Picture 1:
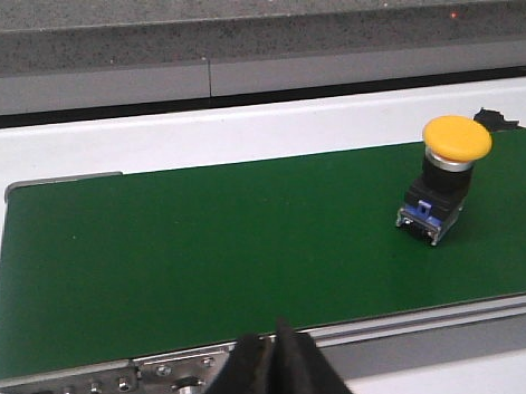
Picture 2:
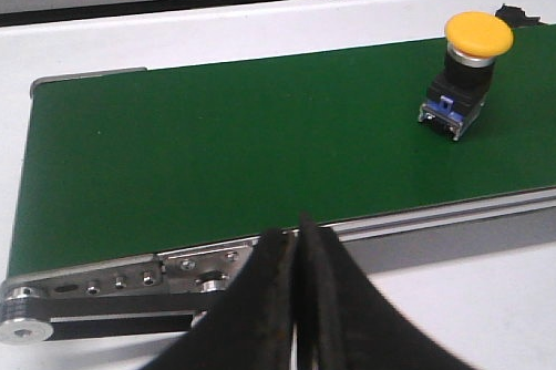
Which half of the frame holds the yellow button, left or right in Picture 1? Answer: right
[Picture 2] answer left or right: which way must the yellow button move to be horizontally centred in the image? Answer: left
